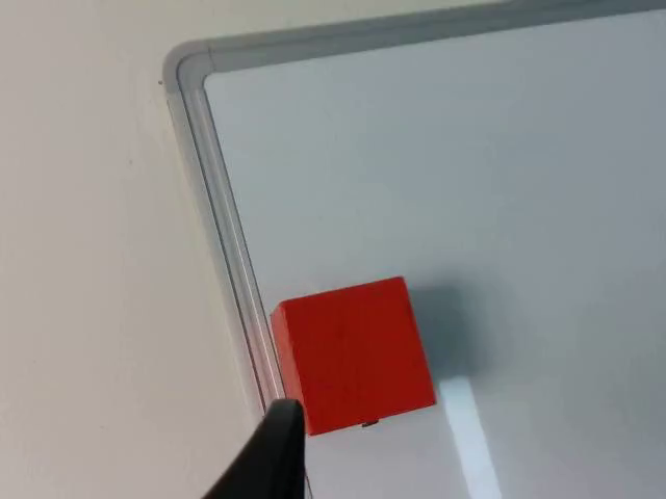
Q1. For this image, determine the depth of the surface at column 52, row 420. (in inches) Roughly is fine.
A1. 11

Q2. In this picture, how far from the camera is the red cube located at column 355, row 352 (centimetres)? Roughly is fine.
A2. 25

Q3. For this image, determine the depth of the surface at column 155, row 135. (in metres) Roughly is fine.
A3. 0.32

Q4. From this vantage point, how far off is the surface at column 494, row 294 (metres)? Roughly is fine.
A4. 0.33

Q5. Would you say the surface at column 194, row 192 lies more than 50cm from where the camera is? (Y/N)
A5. N

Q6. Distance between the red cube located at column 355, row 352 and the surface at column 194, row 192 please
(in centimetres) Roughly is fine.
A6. 12

